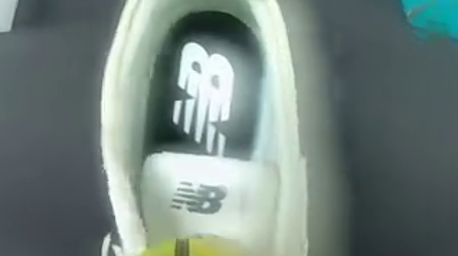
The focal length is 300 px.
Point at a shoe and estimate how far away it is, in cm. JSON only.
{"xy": [200, 144], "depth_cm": 15.6}
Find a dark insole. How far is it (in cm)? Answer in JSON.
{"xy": [203, 101], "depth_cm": 15.6}
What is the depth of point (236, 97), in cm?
15.4
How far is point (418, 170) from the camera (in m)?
0.181
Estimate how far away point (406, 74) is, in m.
0.186
